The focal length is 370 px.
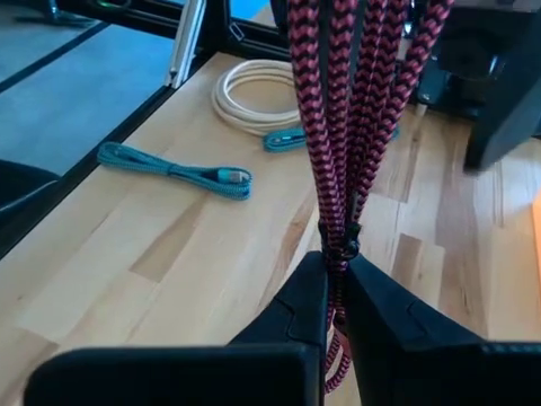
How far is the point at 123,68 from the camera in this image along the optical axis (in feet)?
6.61

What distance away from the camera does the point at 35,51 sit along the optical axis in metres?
2.08

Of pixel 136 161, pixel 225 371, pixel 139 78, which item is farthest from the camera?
pixel 139 78

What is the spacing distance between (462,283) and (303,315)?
304 millimetres

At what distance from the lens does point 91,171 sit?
0.40 m

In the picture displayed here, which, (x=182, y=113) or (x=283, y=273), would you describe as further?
(x=182, y=113)

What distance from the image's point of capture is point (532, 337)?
28.4 cm

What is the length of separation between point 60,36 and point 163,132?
2.24 m

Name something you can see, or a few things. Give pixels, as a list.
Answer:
- bundled pink braided cable [351, 125]

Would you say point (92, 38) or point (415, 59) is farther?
point (92, 38)

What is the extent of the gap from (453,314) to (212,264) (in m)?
0.21

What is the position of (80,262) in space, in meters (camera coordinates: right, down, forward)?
(-0.161, 0.051, 0.327)

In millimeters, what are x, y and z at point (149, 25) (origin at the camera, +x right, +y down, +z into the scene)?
(-186, -275, 583)

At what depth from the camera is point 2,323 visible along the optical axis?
0.962 ft

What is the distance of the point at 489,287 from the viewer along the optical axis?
31.4 centimetres

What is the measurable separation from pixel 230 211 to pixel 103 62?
2030 mm

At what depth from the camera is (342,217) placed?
0.287 feet

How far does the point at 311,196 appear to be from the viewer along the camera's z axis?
14.88 inches
